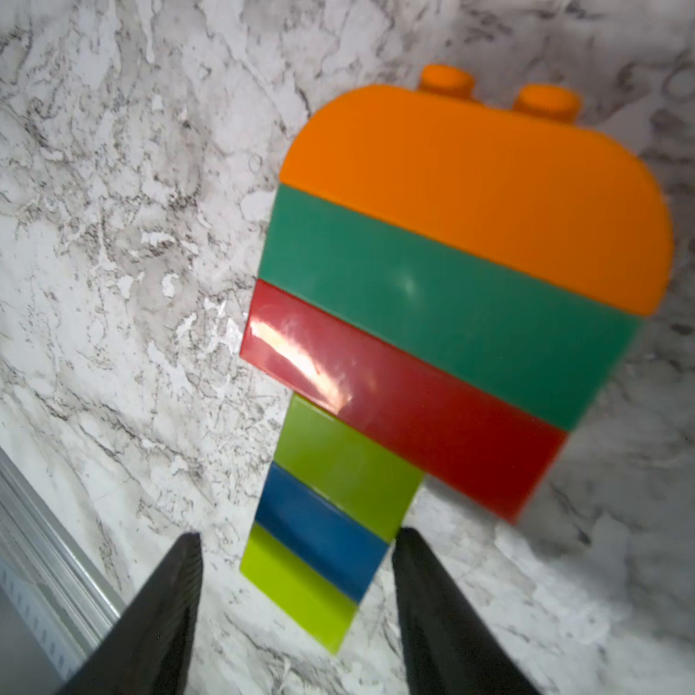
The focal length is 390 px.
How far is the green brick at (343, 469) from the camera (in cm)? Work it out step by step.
Physical size ≈ 3.4 cm
Edges: (281, 431), (407, 508)
Size in the image = √((407 - 281)² + (508 - 431)²) = 148 px
Depth = focal length · physical size / size in the image = 390 · 3.4 / 148 = 9.0 cm
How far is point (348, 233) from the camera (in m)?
0.08
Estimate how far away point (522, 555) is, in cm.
10.1
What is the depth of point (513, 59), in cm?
8.1
